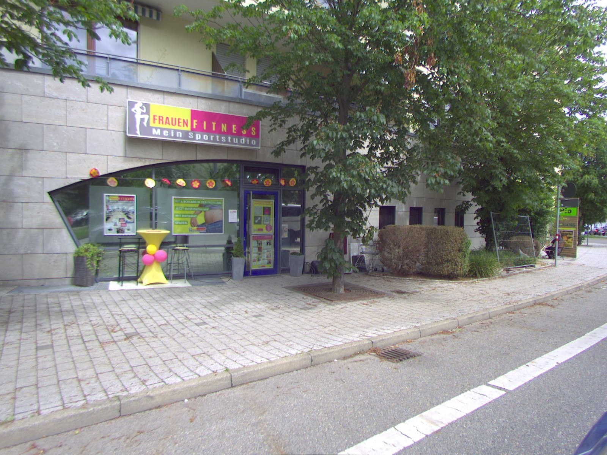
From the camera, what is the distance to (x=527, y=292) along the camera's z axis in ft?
28.2

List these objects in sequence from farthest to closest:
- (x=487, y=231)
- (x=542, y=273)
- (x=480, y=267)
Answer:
(x=487, y=231)
(x=542, y=273)
(x=480, y=267)

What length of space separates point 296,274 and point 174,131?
4.49m

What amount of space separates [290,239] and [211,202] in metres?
2.40

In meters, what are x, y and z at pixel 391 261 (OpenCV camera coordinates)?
(2.45, 0.90, 10.40)

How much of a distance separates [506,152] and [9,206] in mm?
12270

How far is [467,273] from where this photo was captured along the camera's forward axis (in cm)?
1114

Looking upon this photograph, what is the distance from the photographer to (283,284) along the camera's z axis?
864 centimetres

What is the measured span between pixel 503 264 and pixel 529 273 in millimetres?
843

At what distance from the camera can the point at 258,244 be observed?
10.0m

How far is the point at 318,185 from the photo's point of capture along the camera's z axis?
7143 millimetres

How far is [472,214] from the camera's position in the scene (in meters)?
15.7

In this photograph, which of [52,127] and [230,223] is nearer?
[52,127]

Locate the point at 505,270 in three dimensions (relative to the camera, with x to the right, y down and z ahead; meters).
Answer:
(6.35, 1.32, 11.65)

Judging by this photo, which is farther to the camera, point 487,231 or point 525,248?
point 525,248

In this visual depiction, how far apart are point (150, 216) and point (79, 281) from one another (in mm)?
1913

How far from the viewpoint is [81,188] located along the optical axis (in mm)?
8240

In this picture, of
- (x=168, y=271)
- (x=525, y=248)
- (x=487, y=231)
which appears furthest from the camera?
(x=525, y=248)

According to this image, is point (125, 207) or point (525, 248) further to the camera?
point (525, 248)

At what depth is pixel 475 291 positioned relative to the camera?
865 cm

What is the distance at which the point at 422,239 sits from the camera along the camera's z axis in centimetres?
1005

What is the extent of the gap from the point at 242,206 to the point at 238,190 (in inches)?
16.1

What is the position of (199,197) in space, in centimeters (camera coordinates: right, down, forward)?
(-252, -71, 927)
